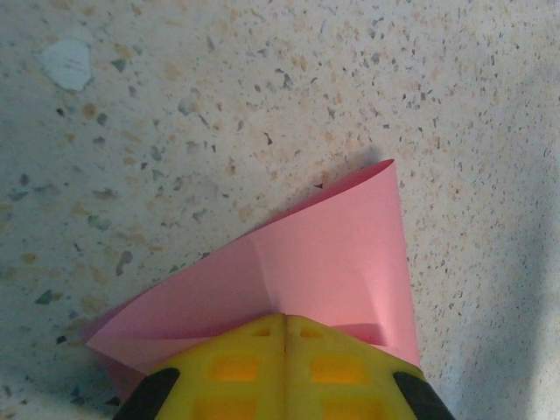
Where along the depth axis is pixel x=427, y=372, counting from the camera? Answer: 15 cm
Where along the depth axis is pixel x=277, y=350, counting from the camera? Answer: 7 cm
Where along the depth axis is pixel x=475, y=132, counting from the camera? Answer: 15 cm
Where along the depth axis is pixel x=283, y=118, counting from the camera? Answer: 9 cm
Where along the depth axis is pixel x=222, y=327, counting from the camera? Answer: 8 cm
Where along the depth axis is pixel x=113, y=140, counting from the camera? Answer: 6 cm
